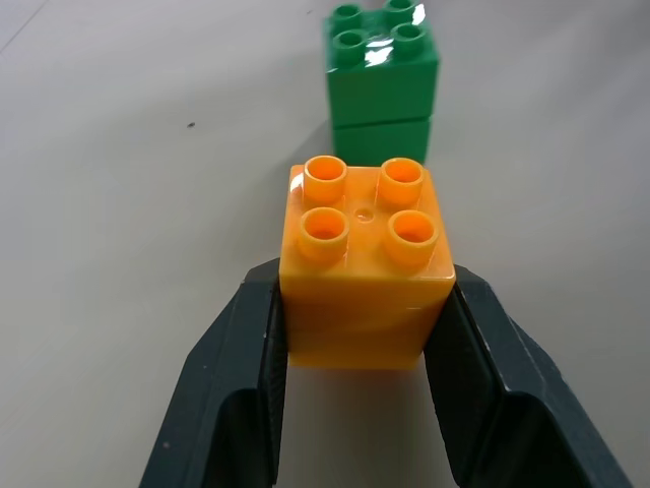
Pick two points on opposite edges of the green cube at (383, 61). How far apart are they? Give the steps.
Physical span ~ 3.1 cm
Edges: (327, 67), (437, 56)
Span in the image = sqrt((437 - 327)**2 + (67 - 56)**2) = 111 px
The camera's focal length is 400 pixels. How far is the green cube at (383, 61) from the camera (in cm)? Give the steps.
Depth = focal length * physical span / span in the image = 400 * 3.1 / 111 = 11.2 cm
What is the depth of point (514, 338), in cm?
6.5
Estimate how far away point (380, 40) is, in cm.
12.1
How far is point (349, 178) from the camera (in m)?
0.093
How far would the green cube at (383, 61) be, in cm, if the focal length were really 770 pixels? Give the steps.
Depth = focal length * physical span / span in the image = 770 * 3.1 / 111 = 21.5 cm
